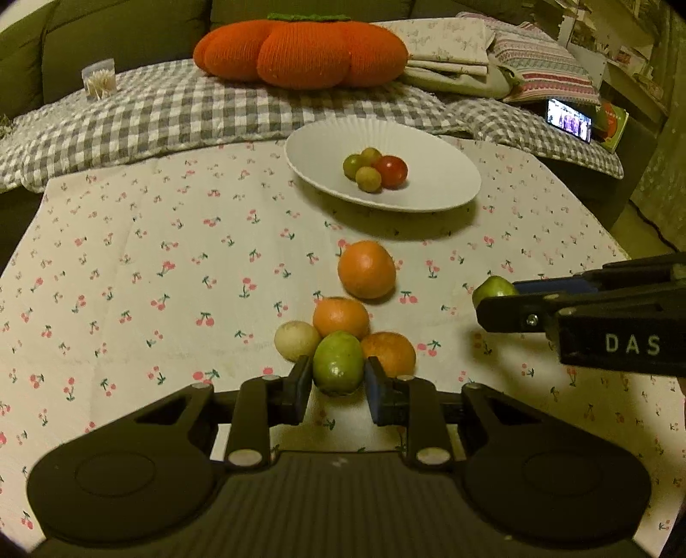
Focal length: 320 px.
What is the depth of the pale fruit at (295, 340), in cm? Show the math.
Actual size ≈ 2.5 cm
Edge pixels: (286, 359), (305, 322)
Apparent size = √((305 − 286)² + (359 − 322)²) = 42 px
Depth = focal length × actual size / apparent size = 320 × 2.5 / 42 = 19.0 cm
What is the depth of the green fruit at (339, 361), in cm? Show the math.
Actual size ≈ 3.3 cm
Edge pixels: (336, 396), (342, 330)
Apparent size = √((342 − 336)² + (396 − 330)²) = 66 px
Depth = focal length × actual size / apparent size = 320 × 3.3 / 66 = 16.0 cm
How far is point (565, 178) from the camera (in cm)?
56.2
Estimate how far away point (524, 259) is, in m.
0.287
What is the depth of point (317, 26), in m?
0.354
